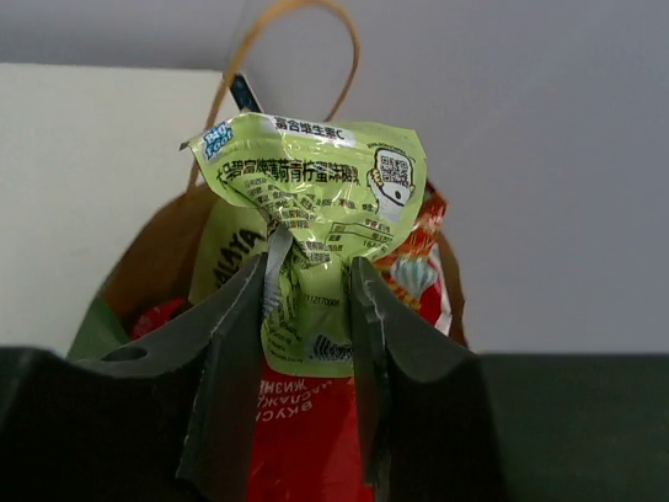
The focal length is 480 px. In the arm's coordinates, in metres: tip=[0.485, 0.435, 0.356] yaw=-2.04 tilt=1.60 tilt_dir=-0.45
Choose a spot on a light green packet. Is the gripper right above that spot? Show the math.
Light green packet: pixel (312, 219)
Spot straight below the gripper: (310, 267)
Offset right in the picture: about -0.006 m
Offset up in the picture: about 0.007 m
Picture right, in the arm's axes = (cos(yaw), sin(yaw)) = (cos(-2.04), sin(-2.04)) = (-0.452, -0.892)
Picture up, in the arm's axes = (-sin(yaw), cos(yaw)) = (0.892, -0.452)
Move = offset right * picture right + offset up * picture up = -0.006 * (-0.452, -0.892) + 0.007 * (0.892, -0.452) = (0.009, 0.002) m
Target = tip + move = (0.485, 0.435) + (0.009, 0.002) = (0.494, 0.437) m
Distance to move = sqrt(0.009^2 + 0.002^2) = 0.009 m
Lined up (within 0.02 m)? 0.009 < 0.02, so yes
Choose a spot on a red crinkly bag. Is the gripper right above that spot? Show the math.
Red crinkly bag: pixel (306, 428)
Spot straight below the gripper: (310, 267)
Offset right in the picture: about 0.042 m
Offset up in the picture: about -0.017 m
Picture right, in the arm's axes = (cos(yaw), sin(yaw)) = (cos(-2.04), sin(-2.04)) = (-0.452, -0.892)
Picture up, in the arm's axes = (-sin(yaw), cos(yaw)) = (0.892, -0.452)
Move = offset right * picture right + offset up * picture up = 0.042 * (-0.452, -0.892) + (-0.017) * (0.892, -0.452) = (-0.034, -0.030) m
Target = tip + move = (0.485, 0.435) + (-0.034, -0.030) = (0.451, 0.405) m
Distance to move = sqrt((-0.034)^2 + (-0.030)^2) = 0.045 m
Lined up (within 0.02 m)? 0.045 >= 0.02, so no
